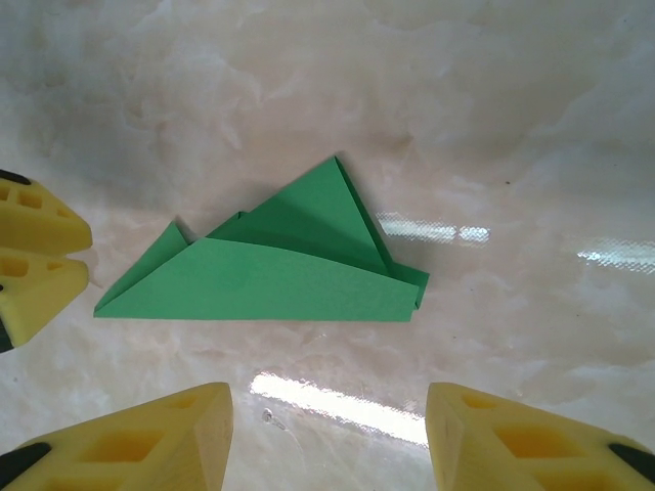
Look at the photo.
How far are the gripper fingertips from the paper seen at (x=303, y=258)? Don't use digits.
Nine centimetres.
